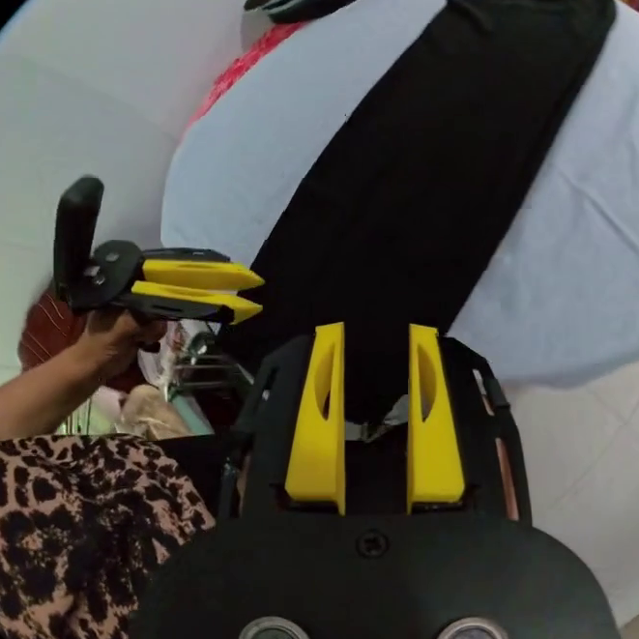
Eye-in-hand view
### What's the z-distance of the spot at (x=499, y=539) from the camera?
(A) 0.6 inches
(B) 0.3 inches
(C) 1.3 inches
(C)

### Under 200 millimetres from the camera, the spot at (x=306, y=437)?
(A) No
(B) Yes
(B)

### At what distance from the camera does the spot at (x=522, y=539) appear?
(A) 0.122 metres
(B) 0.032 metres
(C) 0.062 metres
(B)

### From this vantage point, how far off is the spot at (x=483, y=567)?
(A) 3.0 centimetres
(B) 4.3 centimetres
(A)

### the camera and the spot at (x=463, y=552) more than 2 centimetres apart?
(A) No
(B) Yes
(B)

